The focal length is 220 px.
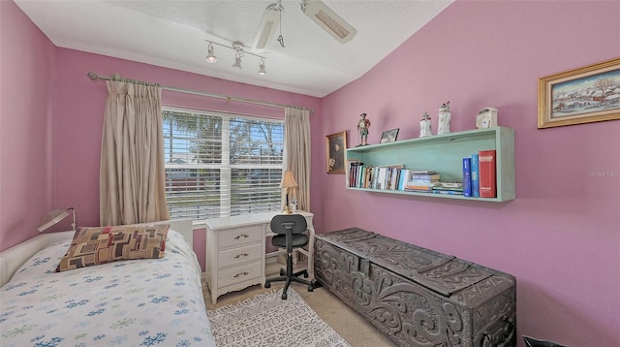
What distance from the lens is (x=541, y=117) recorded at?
1.37 metres

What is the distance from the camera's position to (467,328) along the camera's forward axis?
3.95 feet

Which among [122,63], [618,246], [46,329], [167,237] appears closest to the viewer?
[46,329]

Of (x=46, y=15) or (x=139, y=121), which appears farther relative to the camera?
(x=139, y=121)

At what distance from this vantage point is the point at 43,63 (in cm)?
180

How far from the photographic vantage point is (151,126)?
2223 mm

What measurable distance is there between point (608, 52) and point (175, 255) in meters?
2.94

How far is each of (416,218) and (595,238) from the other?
105cm

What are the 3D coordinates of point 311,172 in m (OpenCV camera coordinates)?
(0.02, -0.02, 3.39)

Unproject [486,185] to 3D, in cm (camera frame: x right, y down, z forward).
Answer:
(115, 8, 143)

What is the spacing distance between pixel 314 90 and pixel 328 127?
0.57 m

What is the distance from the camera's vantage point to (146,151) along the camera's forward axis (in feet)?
7.19

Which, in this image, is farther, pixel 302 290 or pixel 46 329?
pixel 302 290

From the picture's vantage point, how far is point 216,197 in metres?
2.78

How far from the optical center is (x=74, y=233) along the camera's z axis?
1814 mm

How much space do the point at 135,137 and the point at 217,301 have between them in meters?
1.82

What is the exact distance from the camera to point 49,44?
1.89 m

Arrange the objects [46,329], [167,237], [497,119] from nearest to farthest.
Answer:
[46,329], [497,119], [167,237]

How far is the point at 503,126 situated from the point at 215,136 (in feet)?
9.22

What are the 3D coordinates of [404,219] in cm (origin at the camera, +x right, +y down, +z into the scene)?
(94, 46, 220)

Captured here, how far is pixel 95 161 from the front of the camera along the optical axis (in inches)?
83.1

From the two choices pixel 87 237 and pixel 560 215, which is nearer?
pixel 560 215

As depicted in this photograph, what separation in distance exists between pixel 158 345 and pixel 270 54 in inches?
91.3
